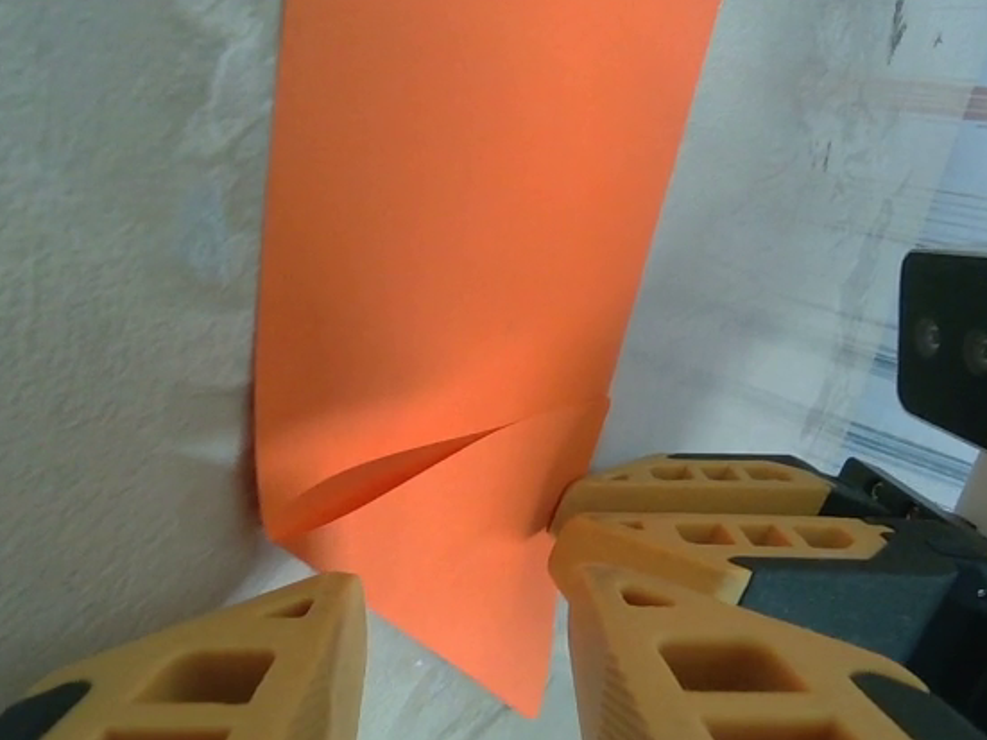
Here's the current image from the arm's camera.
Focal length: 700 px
Q: Please give the three-axis offset from the jaws to the thin bright orange paper sheet at (488, 72).
A: right: 4 millimetres, up: 63 millimetres, forward: 38 millimetres
